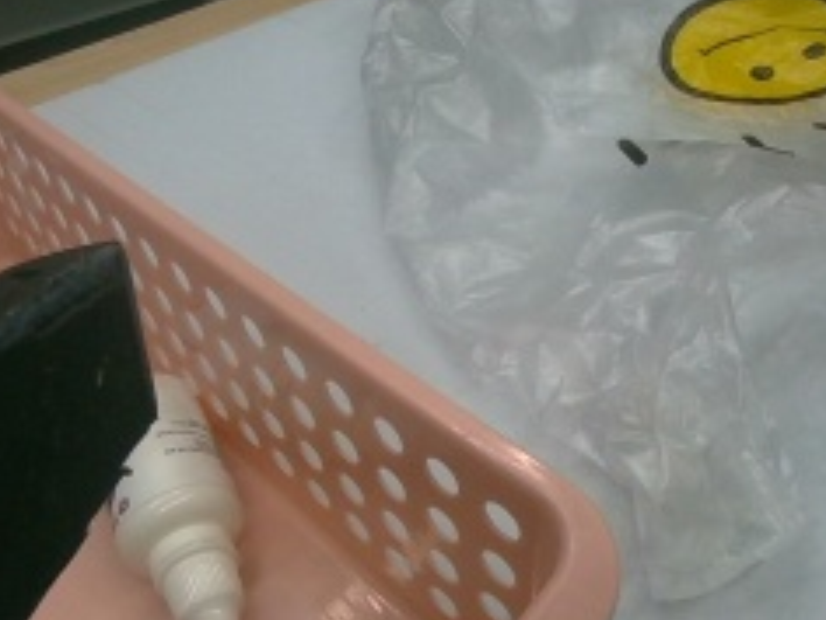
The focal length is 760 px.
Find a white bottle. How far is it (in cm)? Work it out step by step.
Location: (180, 516)
Edge pixels: (113, 519), (239, 514)
Span in the image = sqrt((239 - 113)^2 + (519 - 514)^2) = 126 px
Actual span ≈ 3.0 cm
Distance from the camera = focal length * actual span / span in the image = 760 * 3.0 / 126 = 18.1 cm
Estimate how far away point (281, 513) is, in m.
0.217
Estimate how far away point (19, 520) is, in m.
0.065
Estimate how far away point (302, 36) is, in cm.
46.6
